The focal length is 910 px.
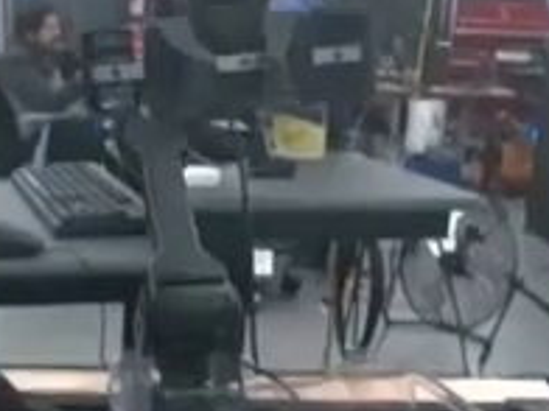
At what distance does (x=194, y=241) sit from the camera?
0.80 metres

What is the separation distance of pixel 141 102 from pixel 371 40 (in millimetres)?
154

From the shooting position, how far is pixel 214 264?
78.7cm

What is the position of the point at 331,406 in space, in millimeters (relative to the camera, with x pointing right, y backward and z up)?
(55, -870, -196)

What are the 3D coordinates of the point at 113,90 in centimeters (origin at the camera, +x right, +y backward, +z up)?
(-10.4, -58.9, 7.2)

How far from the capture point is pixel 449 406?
2.949ft

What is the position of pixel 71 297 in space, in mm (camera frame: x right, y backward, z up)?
(-255, -1123, -116)

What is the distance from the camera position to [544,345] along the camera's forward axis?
12.670 ft

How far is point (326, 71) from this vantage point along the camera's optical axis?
60.3 centimetres

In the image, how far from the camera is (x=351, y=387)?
3.142 ft

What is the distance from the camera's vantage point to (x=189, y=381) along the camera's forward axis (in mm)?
778

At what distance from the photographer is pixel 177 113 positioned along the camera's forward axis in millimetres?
575

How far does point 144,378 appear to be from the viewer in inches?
31.14
